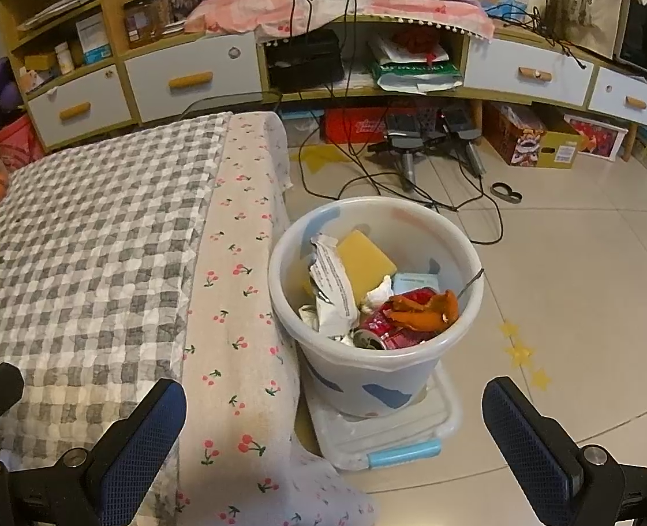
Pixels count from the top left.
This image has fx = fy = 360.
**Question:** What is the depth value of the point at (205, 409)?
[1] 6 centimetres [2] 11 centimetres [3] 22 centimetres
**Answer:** [3] 22 centimetres

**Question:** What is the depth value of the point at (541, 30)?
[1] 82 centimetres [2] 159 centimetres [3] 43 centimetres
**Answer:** [1] 82 centimetres

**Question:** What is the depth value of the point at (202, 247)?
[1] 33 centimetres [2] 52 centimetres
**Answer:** [1] 33 centimetres

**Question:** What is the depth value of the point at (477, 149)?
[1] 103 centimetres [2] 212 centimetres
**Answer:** [1] 103 centimetres

